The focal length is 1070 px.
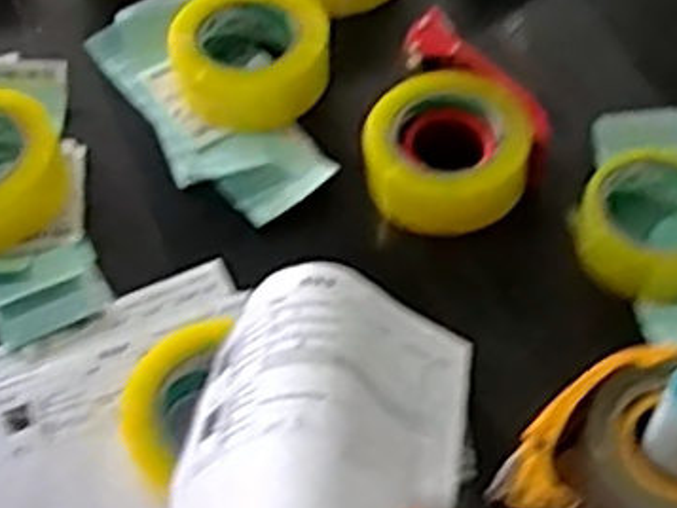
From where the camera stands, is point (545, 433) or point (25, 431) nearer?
point (545, 433)

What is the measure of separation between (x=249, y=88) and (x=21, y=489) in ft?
1.23

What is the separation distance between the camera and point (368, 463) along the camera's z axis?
0.57 meters

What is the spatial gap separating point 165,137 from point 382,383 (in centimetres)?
36.5

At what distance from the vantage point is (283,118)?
89.3 cm

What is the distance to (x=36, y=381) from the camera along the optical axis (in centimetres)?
74.9

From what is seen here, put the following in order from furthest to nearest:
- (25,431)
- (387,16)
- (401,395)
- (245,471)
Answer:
1. (387,16)
2. (25,431)
3. (401,395)
4. (245,471)

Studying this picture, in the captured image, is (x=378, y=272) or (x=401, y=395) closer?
(x=401, y=395)

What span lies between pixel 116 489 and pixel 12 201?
24.5 centimetres

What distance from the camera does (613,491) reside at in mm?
686

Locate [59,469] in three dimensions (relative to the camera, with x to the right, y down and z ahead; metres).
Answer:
(-0.189, 0.146, 0.711)

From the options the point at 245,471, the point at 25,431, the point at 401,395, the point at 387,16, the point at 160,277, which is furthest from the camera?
the point at 387,16

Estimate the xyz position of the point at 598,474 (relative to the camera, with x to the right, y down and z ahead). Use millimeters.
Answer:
(164, 140, 689)

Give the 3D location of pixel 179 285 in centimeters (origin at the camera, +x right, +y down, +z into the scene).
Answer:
(-12.0, 2.4, 80.0)

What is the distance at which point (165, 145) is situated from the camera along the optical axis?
0.88 meters

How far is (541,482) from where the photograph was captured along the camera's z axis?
0.64 m

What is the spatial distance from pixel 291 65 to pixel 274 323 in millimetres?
337

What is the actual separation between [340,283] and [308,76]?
31.1cm

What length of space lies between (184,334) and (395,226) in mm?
215

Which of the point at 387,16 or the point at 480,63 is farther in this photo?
the point at 387,16

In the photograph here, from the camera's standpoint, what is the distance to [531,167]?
32.29 inches

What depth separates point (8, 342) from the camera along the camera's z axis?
76.9cm

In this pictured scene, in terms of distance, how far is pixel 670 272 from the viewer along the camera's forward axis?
0.77 m
